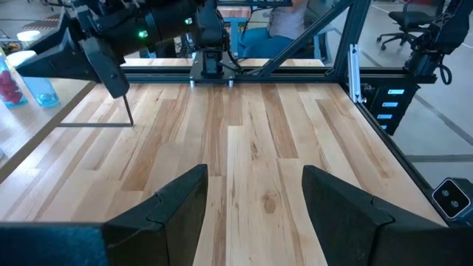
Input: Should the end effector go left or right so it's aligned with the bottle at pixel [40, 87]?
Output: left
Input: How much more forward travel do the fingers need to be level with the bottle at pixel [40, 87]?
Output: ~190 millimetres
